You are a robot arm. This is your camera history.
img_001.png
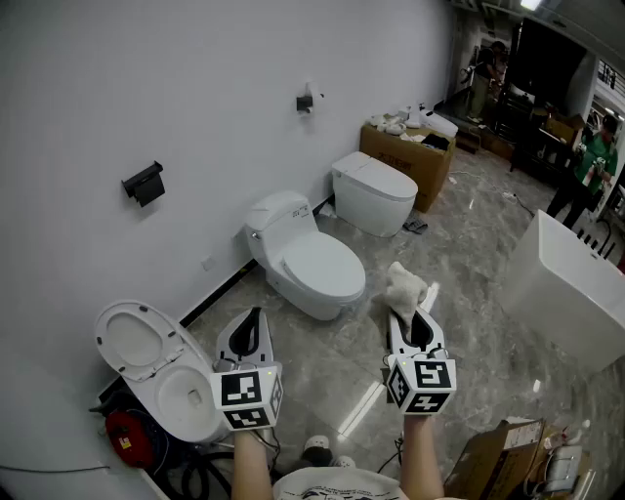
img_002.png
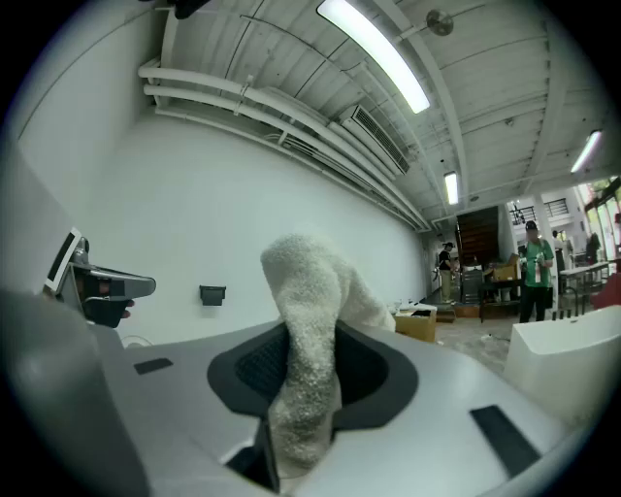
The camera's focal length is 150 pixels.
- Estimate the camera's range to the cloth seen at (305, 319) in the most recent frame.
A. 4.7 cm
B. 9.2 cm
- B. 9.2 cm
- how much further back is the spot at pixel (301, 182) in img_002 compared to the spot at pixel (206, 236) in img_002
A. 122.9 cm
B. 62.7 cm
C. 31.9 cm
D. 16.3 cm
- B. 62.7 cm
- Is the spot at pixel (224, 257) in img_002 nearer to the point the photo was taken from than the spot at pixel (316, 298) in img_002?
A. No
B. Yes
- A. No
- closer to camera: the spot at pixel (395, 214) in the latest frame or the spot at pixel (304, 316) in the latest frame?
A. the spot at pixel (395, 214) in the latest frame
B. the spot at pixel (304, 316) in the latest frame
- B. the spot at pixel (304, 316) in the latest frame
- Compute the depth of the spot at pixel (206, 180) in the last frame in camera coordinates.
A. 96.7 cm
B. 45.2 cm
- A. 96.7 cm
